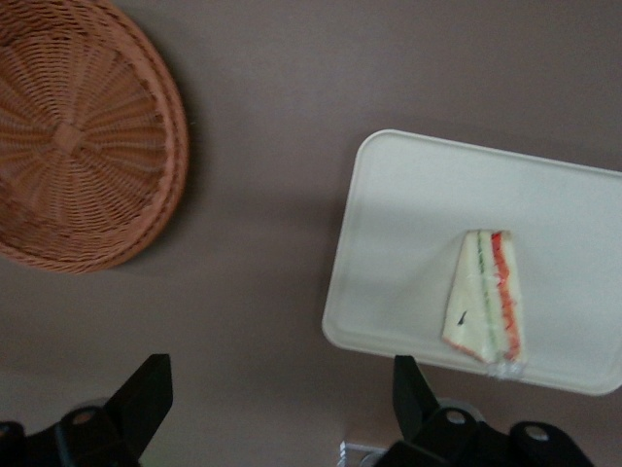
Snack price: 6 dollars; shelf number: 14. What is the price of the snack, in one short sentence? The snack costs 6 dollars.
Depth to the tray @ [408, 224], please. 42.5 cm
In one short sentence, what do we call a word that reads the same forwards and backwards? It is called a palindrome.
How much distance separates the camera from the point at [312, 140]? 41.0 cm
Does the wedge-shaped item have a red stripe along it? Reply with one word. Yes
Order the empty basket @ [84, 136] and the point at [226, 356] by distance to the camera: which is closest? the empty basket @ [84, 136]
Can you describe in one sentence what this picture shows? Seen from above, a round wicker basket and a pale tray holding a wedge-shaped sandwich-like item sit on a grey-brown surface, with black gripper parts at the bottom edge.
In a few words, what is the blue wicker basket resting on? It's reddish-brown, on a grey-brown surface.
